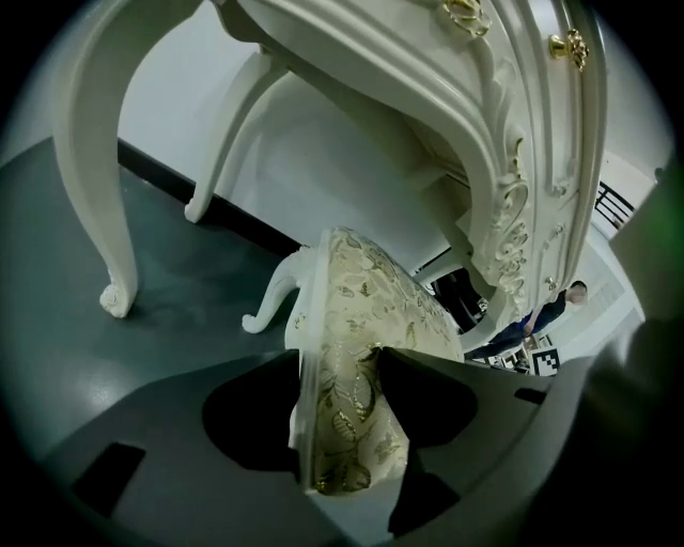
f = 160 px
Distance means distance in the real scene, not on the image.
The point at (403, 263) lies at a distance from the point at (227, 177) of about 0.806 meters.
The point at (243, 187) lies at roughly 0.452 meters from the camera.
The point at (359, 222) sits 0.593 meters from the camera.
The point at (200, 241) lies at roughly 0.439 meters from the camera.
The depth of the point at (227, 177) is 0.417 meters.
